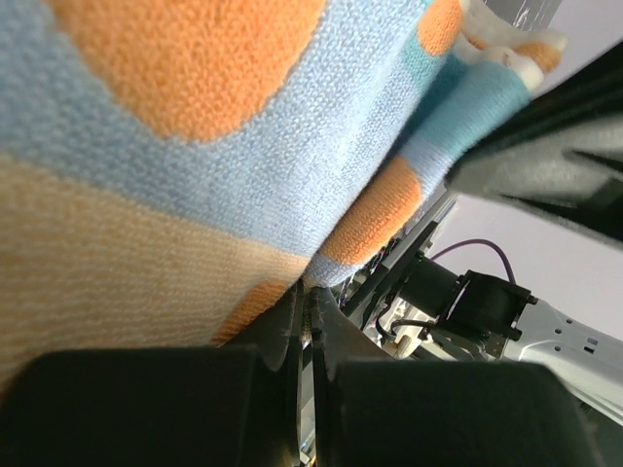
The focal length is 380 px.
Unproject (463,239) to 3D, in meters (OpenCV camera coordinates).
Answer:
(0.301, 0.005, 0.756)

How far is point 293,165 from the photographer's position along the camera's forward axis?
0.090 metres

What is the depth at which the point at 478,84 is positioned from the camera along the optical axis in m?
0.115

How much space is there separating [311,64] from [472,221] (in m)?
0.731

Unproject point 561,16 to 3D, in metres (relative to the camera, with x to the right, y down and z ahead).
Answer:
(0.342, -0.305, 0.517)

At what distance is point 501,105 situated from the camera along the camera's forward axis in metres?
0.115

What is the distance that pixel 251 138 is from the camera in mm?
75

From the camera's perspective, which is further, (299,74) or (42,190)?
(299,74)

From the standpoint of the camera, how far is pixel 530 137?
113 millimetres

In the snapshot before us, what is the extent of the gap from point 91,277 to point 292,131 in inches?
1.92

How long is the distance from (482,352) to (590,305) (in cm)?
35.2

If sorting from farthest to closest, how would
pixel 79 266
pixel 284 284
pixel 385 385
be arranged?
1. pixel 284 284
2. pixel 79 266
3. pixel 385 385

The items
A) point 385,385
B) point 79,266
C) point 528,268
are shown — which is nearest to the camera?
point 385,385

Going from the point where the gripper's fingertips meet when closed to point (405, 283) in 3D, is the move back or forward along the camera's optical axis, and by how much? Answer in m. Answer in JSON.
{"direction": "forward", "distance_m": 0.316}

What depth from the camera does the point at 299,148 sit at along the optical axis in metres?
0.088

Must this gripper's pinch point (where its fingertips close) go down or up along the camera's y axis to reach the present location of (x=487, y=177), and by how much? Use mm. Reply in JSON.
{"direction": "up", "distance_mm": 38}

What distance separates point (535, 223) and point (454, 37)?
655 millimetres

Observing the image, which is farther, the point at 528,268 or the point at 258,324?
the point at 528,268

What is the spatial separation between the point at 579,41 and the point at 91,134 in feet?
2.172

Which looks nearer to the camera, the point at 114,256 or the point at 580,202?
the point at 114,256

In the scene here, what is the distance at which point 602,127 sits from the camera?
108mm

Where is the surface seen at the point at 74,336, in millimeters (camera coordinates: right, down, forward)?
(-42, 17, 66)

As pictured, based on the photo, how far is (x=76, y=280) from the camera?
62 millimetres

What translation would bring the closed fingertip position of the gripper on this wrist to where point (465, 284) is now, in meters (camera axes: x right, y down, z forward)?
(0.188, 0.038, 0.310)

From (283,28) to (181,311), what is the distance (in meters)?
0.063

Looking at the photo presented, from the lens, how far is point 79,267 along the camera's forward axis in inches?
2.42

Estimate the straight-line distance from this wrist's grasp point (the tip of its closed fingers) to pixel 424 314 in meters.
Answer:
0.372
